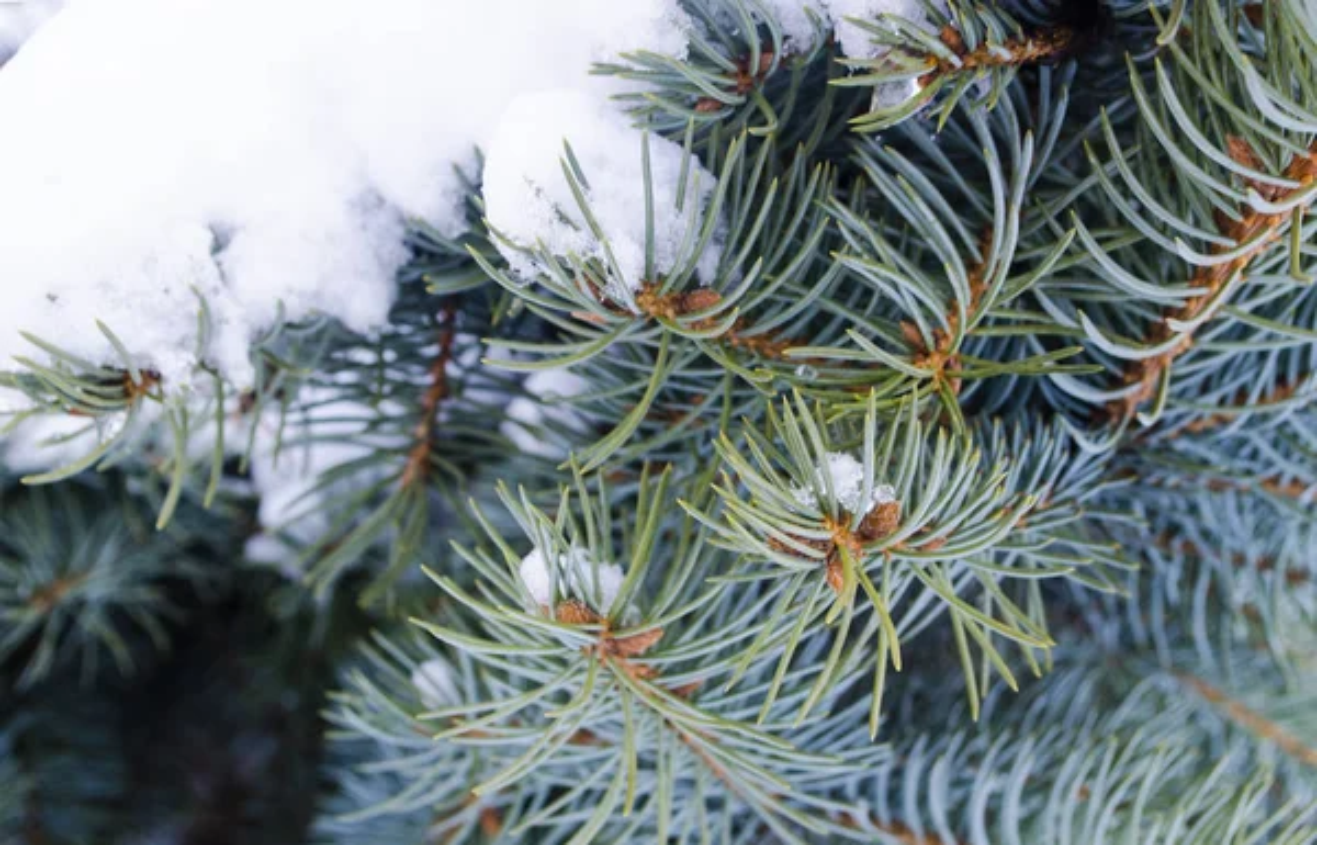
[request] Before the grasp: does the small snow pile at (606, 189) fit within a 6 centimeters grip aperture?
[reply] yep
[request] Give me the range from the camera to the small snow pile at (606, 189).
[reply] Depth: 22.4 centimeters.
